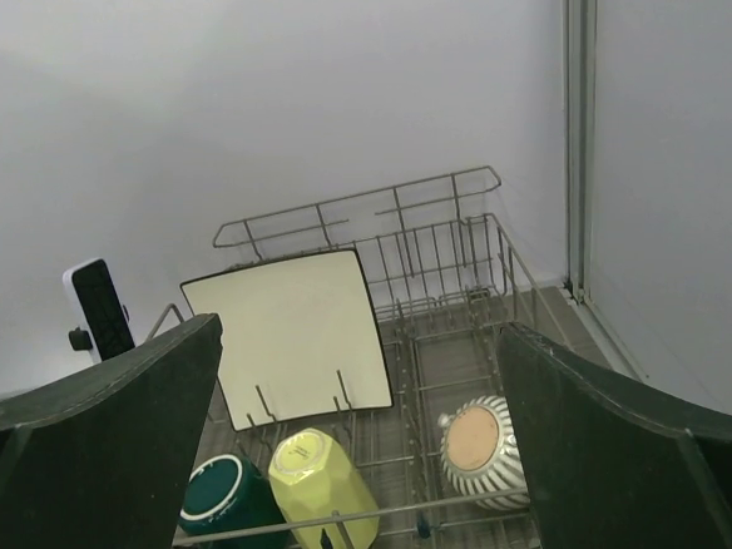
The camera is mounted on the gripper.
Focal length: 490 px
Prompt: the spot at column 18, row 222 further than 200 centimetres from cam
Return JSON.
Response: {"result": false}

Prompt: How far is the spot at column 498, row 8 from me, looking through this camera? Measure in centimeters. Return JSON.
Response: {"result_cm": 62.0}

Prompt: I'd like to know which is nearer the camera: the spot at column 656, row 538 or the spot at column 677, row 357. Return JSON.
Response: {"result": "spot at column 656, row 538"}

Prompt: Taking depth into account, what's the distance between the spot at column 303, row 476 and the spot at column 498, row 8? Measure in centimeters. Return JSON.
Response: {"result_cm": 59.4}

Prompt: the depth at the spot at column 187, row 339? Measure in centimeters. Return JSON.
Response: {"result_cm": 12.4}

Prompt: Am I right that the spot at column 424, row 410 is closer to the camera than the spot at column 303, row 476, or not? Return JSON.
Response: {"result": false}

